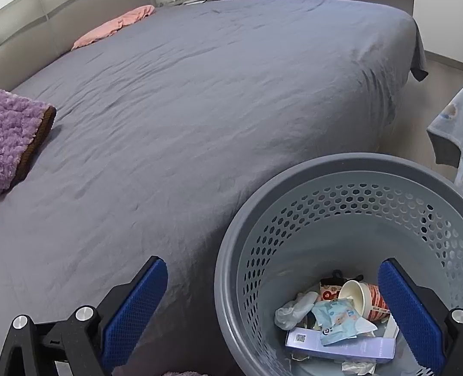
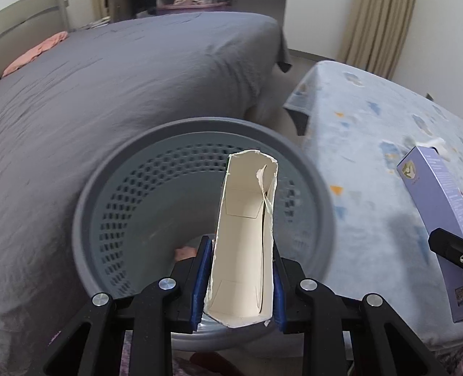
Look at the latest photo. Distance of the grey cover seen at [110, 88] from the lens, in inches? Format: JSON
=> {"value_in": 13.3}
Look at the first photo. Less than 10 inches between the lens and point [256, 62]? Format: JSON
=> {"value": false}
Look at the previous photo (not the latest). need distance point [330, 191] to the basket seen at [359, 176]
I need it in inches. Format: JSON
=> {"value_in": 1.5}
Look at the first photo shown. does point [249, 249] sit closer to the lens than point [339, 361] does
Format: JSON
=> {"value": true}
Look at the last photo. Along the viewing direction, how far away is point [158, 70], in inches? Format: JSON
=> {"value_in": 15.2}
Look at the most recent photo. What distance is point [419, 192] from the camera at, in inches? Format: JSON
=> {"value_in": 5.2}
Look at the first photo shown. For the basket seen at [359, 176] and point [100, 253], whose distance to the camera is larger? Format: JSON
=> {"value": "basket seen at [359, 176]"}
